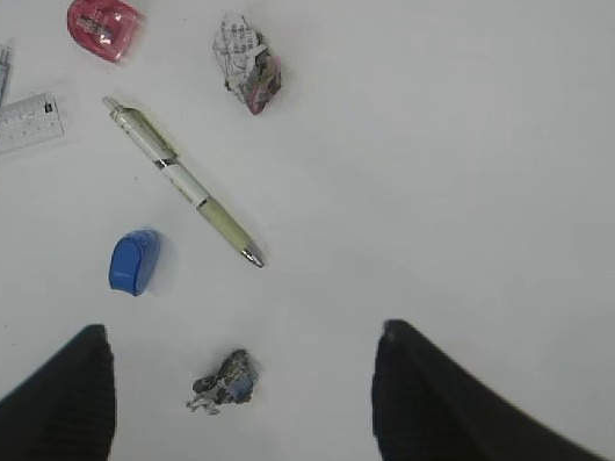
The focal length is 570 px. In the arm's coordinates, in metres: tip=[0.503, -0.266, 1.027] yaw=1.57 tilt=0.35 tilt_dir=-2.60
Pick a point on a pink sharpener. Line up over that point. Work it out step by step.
Pink sharpener: pixel (102, 23)
Spot straight below the gripper: (303, 213)
Error right in the image: about -0.127 m
Error up in the image: about 0.117 m
Image right, in the arm's axes = (cos(yaw), sin(yaw)) = (cos(1.57), sin(1.57)) = (0.001, 1.000)
Image up, in the arm's axes = (-sin(yaw), cos(yaw)) = (-1.000, 0.001)
Move = error right * image right + error up * image up = -0.127 * (0.001, 1.000) + 0.117 * (-1.000, 0.001) = (-0.117, -0.127) m
Target = tip + move = (0.503, -0.266) + (-0.117, -0.127) = (0.386, -0.393) m
Distance to move = sqrt((-0.117)^2 + (-0.127)^2) = 0.173 m
Lined up to begin with (within 0.02 m)? 0.173 >= 0.02, so no
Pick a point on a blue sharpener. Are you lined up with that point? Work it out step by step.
Blue sharpener: pixel (136, 252)
Spot straight below the gripper: (303, 213)
Error right in the image: about -0.097 m
Error up in the image: about -0.021 m
Image right, in the arm's axes = (cos(yaw), sin(yaw)) = (cos(1.57), sin(1.57)) = (0.001, 1.000)
Image up, in the arm's axes = (-sin(yaw), cos(yaw)) = (-1.000, 0.001)
Move = error right * image right + error up * image up = -0.097 * (0.001, 1.000) + (-0.021) * (-1.000, 0.001) = (0.021, -0.097) m
Target = tip + move = (0.503, -0.266) + (0.021, -0.097) = (0.524, -0.363) m
Distance to move = sqrt(0.021^2 + (-0.097)^2) = 0.099 m
Lined up (within 0.02 m)? 0.099 >= 0.02, so no
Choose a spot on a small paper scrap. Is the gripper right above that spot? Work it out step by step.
Small paper scrap: pixel (250, 67)
Spot straight below the gripper: (303, 213)
Error right in the image: about -0.034 m
Error up in the image: about 0.089 m
Image right, in the arm's axes = (cos(yaw), sin(yaw)) = (cos(1.57), sin(1.57)) = (0.001, 1.000)
Image up, in the arm's axes = (-sin(yaw), cos(yaw)) = (-1.000, 0.001)
Move = error right * image right + error up * image up = -0.034 * (0.001, 1.000) + 0.089 * (-1.000, 0.001) = (-0.089, -0.034) m
Target = tip + move = (0.503, -0.266) + (-0.089, -0.034) = (0.414, -0.300) m
Distance to move = sqrt((-0.089)^2 + (-0.034)^2) = 0.095 m
Lined up (within 0.02 m)? 0.095 >= 0.02, so no
